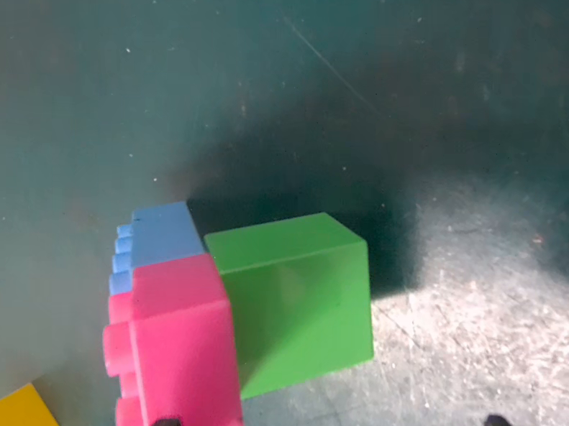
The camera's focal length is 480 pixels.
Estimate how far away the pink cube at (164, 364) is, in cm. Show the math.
True size ≈ 2.6 cm
Edge pixels: (109, 373), (236, 353)
Size in pixels = √((236 - 109)² + (373 - 353)²) = 129 px
Depth = focal length · true size / size in pixels = 480 · 2.6 / 129 = 9.7 cm
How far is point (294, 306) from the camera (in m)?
0.122
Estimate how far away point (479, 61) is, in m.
0.125
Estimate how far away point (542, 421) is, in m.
0.133
